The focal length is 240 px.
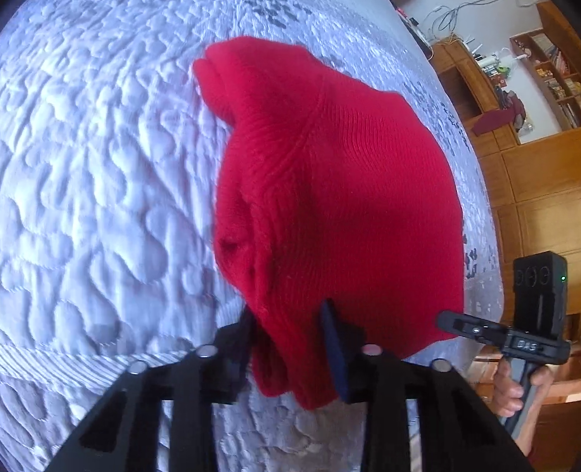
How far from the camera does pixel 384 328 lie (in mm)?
141

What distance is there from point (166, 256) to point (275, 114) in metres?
0.091

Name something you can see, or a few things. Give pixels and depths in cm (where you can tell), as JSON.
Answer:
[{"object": "bed", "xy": [76, 182]}, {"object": "red knit garment", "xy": [328, 198], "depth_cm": 12.5}]

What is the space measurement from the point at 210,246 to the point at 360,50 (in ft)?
1.333

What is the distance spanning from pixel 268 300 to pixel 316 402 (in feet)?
0.232

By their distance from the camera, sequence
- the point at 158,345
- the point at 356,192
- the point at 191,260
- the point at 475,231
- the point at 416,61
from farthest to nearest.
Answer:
the point at 416,61, the point at 475,231, the point at 356,192, the point at 191,260, the point at 158,345

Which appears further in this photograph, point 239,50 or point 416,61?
point 416,61

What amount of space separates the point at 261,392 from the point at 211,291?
0.064 meters

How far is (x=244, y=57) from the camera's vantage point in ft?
0.400

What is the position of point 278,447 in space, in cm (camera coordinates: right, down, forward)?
(-0.7, 13.4, 10.7)

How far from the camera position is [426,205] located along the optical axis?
0.553ft

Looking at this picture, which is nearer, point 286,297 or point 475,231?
point 286,297

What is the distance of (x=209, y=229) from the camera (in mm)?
123

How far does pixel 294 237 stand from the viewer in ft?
0.363

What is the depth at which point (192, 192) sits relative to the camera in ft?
0.399

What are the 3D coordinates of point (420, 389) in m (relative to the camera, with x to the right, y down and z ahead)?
(0.044, 0.051, 0.059)

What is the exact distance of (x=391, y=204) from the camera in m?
0.153

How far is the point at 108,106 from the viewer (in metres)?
0.097
